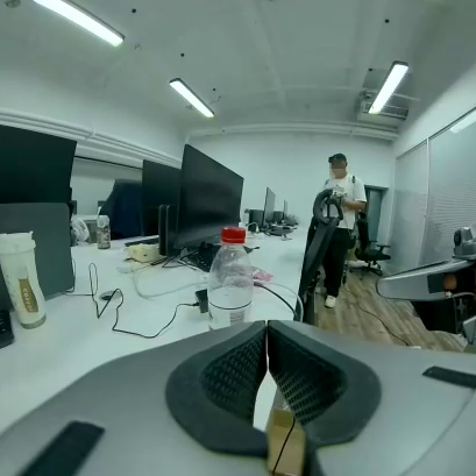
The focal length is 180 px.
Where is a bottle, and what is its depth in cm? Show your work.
Position in the image: (231, 279)
Edges: (208, 278), (253, 278)
Span in pixels = 253 - 208 = 45 px
True span ≈ 6.0 cm
Distance = focal length * true span / span in pixels = 180 * 6.0 / 45 = 24.0 cm
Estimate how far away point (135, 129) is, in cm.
248.3
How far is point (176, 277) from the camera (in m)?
0.584
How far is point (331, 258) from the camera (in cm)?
185.3
